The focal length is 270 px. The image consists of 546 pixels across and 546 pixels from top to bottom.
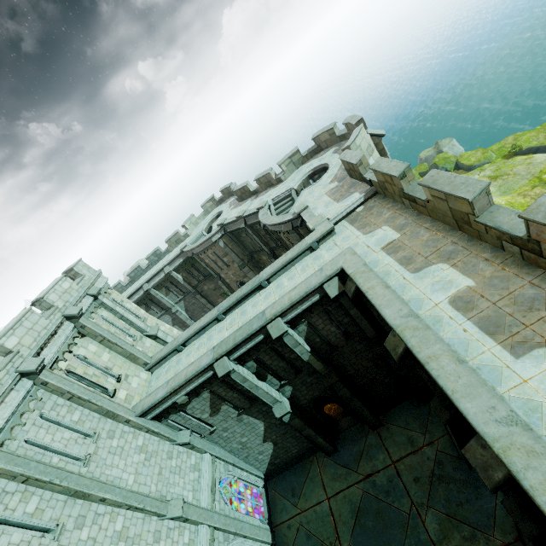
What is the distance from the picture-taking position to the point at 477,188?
7.64 metres

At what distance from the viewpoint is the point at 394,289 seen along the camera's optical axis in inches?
344

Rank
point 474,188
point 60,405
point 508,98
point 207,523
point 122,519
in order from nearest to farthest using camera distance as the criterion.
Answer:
point 474,188 < point 122,519 < point 60,405 < point 207,523 < point 508,98

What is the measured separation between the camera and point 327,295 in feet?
40.2

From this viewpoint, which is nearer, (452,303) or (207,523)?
(452,303)

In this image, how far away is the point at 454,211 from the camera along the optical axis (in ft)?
29.1

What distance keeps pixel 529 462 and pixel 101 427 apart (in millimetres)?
15025

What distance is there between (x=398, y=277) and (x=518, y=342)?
12.8 feet

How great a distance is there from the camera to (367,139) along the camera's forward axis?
17688 mm

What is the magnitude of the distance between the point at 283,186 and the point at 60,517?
2344cm

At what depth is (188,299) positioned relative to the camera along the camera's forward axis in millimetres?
35438

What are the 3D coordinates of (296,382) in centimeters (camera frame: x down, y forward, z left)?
(595, 1482, -127)

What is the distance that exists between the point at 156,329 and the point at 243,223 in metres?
12.3

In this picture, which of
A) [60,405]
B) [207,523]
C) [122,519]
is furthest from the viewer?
[207,523]

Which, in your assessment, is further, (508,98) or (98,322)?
(508,98)

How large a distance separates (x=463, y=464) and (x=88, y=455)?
54.9 ft

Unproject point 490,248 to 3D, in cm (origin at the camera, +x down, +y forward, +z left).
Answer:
(-73, 824, -658)

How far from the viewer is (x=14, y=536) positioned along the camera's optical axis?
8.46 m

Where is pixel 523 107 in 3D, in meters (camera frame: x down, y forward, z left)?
(-28.57, 47.00, -43.11)

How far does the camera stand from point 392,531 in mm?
12797

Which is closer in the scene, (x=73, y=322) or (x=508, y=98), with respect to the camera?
(x=73, y=322)

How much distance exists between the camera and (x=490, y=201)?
7836 millimetres

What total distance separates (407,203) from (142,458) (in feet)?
55.5
